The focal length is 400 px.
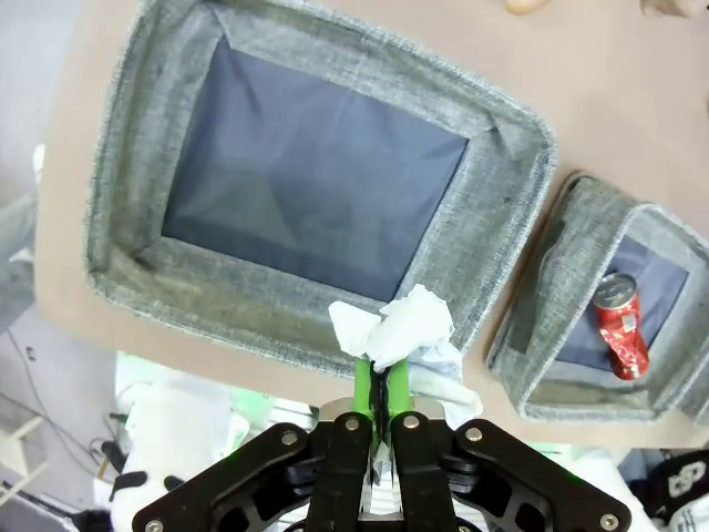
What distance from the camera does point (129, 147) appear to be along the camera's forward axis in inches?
10.03

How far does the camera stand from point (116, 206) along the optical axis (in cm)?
26.7

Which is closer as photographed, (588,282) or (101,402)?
(588,282)

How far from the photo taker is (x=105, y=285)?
25.2cm

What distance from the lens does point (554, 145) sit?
0.237m

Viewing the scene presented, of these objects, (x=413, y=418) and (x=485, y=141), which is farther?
(x=485, y=141)

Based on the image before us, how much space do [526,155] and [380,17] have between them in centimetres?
15.2

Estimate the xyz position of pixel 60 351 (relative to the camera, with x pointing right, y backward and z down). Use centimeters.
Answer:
(-120.7, -130.7, 32.7)

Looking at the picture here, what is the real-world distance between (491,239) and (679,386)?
0.362 metres

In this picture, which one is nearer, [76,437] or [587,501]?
[587,501]

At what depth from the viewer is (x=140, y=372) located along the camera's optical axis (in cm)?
50.9

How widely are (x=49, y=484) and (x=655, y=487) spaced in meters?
2.996

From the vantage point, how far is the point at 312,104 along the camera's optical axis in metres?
0.281

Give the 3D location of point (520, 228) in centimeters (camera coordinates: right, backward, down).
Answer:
(11.3, -26.1, -3.0)

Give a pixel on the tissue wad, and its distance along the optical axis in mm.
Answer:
[401,326], 132 mm

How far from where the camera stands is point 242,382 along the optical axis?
1.233 ft

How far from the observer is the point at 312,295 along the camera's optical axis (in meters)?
0.337

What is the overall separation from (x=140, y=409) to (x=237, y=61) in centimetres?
44.6
